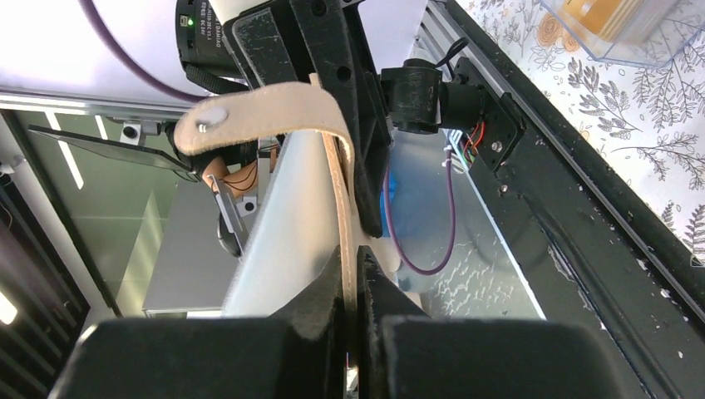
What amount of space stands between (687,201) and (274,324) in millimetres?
337

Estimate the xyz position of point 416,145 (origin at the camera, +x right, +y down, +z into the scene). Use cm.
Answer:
(12.2, -11.9, 72.8)

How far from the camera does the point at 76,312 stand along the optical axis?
364.2cm

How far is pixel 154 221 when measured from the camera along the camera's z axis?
3.294m

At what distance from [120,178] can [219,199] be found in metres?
2.775

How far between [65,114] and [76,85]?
0.097 meters

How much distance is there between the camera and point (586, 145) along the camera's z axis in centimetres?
34.7

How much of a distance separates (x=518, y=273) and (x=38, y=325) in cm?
411.5

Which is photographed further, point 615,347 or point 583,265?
point 583,265

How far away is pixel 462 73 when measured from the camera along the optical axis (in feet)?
1.798

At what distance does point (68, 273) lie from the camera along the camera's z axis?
11.331 ft

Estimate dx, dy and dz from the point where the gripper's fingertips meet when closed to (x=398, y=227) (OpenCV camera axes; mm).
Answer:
(95, 34, 649)

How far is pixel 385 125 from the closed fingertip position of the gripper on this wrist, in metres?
0.105

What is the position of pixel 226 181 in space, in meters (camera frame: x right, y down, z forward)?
(-0.315, -0.054, 0.876)

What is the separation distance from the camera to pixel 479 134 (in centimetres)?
50.1

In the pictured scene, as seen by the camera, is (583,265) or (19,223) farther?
(19,223)

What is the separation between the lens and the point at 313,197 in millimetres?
157

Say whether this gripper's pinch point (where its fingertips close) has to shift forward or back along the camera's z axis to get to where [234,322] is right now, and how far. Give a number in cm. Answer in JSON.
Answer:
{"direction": "back", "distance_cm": 11.5}

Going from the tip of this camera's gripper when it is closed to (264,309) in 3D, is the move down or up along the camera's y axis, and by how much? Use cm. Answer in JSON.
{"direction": "down", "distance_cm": 2.3}

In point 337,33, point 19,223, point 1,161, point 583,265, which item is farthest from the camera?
point 19,223

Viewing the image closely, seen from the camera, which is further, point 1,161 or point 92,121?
point 1,161

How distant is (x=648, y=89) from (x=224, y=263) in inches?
91.82

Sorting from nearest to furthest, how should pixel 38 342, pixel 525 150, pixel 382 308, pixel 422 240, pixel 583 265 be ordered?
pixel 382 308, pixel 583 265, pixel 525 150, pixel 422 240, pixel 38 342

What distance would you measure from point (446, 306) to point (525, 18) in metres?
0.422

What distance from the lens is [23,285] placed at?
2.898 m

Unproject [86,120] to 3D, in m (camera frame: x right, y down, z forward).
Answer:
(-0.591, -0.181, 0.778)

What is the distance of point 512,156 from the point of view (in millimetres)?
443
